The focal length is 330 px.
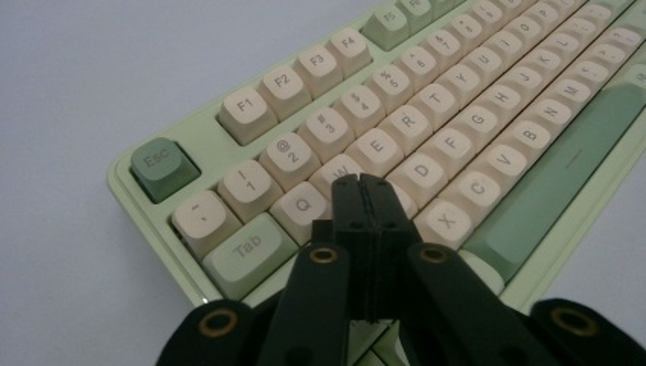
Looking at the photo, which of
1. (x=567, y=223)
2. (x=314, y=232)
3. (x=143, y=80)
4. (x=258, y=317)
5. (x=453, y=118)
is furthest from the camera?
(x=143, y=80)

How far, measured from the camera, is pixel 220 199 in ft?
0.38

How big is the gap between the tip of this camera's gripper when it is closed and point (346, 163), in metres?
0.02

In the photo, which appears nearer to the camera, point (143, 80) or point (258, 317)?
point (258, 317)

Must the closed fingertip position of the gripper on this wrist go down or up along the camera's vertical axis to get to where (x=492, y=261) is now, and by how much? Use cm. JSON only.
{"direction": "down", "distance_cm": 1.8}

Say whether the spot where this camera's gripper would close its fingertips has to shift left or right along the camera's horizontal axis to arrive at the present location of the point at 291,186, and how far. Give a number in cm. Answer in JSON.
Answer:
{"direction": "left", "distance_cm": 2.1}

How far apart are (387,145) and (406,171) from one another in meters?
0.01

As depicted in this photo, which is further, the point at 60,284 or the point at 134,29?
the point at 134,29

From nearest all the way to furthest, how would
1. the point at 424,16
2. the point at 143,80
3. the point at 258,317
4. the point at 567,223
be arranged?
the point at 258,317 → the point at 567,223 → the point at 424,16 → the point at 143,80

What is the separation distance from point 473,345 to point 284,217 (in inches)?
2.96

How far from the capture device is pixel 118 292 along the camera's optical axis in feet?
0.42

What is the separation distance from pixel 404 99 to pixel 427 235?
6.2cm

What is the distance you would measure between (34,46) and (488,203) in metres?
0.27

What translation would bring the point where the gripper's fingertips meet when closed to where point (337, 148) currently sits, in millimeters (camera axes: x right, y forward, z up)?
(-4, 15, 21)

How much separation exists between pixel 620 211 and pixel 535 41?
0.09 m

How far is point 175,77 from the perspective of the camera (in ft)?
0.62

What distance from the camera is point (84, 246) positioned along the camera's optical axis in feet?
0.45

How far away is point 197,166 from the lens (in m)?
0.12

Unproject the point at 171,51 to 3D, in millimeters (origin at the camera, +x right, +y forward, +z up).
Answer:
(-92, 200, 81)

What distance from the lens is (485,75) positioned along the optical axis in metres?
0.15

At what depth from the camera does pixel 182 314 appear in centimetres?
12.5

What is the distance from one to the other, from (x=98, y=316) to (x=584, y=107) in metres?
0.23

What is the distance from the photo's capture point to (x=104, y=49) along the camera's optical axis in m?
0.20

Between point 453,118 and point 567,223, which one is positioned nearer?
point 567,223

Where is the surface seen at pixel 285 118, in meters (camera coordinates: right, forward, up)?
(-0.015, 0.137, 0.027)

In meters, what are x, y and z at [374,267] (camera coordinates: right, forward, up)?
(0.012, 0.077, -0.020)

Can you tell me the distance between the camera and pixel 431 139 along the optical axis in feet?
0.44
